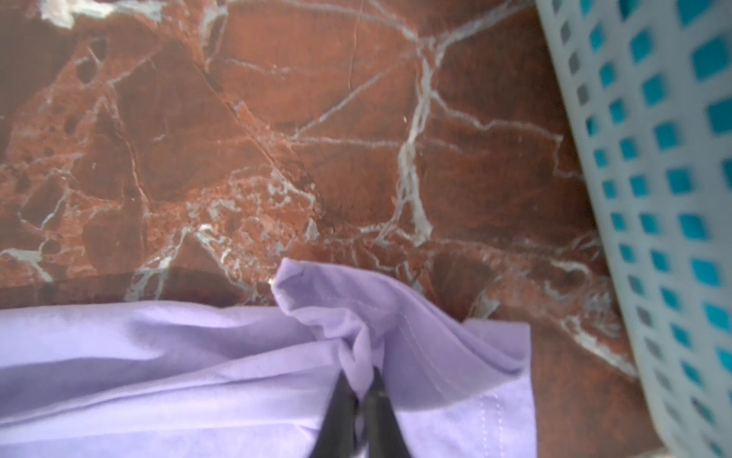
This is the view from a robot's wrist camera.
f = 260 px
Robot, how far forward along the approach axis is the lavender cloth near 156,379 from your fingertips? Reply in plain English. Projected onto the approach axis, the distance from the fingertips to the lavender cloth near 156,379 comes to 0.5 in.
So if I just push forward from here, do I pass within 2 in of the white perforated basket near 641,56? nope
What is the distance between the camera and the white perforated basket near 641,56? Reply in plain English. The white perforated basket near 641,56 lies at roughly 2.5 in from the camera.
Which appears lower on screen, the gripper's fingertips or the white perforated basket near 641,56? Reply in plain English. In the shot, the gripper's fingertips appear lower than the white perforated basket near 641,56.
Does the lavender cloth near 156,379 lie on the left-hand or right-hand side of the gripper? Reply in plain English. In this image, the lavender cloth near 156,379 sits on the gripper's left.
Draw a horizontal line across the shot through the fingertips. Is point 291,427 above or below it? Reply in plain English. In the shot, point 291,427 is below the fingertips.
